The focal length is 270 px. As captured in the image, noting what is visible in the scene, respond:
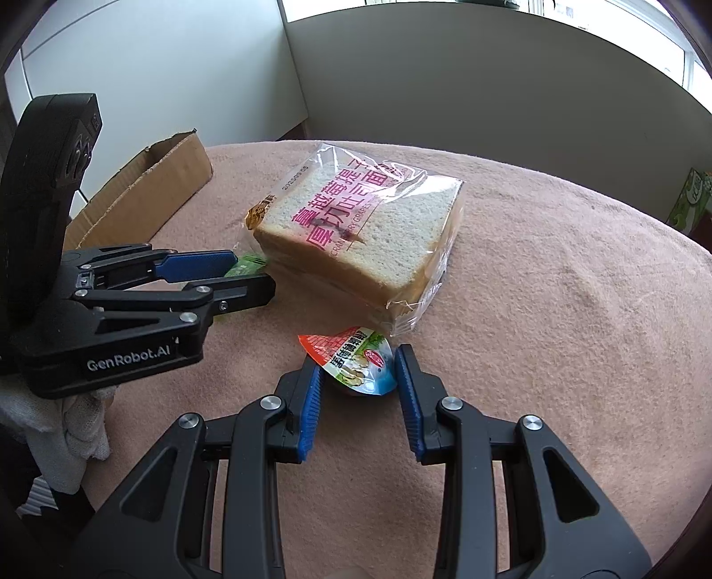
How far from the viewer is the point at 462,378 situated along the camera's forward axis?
11.5 cm

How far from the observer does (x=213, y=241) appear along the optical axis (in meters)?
0.21

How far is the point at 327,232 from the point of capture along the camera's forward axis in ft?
0.45

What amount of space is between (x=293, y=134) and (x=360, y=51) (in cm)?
32.9

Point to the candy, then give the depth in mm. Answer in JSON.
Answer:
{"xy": [247, 264], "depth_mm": 179}

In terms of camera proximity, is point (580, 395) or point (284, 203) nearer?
point (580, 395)

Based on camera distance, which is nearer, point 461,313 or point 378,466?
point 378,466

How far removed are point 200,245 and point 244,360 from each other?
12.6 centimetres

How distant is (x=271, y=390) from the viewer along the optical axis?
12.5 centimetres

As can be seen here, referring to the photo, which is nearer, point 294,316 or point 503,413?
point 503,413

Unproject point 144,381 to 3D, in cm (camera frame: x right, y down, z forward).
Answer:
(-14.2, 6.6, 13.3)

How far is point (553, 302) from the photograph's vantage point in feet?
0.42

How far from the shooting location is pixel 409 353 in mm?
110

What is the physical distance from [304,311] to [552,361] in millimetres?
137

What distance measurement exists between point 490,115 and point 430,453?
678 mm

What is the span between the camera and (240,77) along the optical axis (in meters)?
0.46

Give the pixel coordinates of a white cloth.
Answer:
(76, 428)

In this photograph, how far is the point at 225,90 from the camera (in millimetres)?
447

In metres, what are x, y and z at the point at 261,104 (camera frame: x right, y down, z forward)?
(-0.238, -0.442, 0.553)

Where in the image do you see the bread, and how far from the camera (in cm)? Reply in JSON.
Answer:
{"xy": [356, 236], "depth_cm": 13.2}
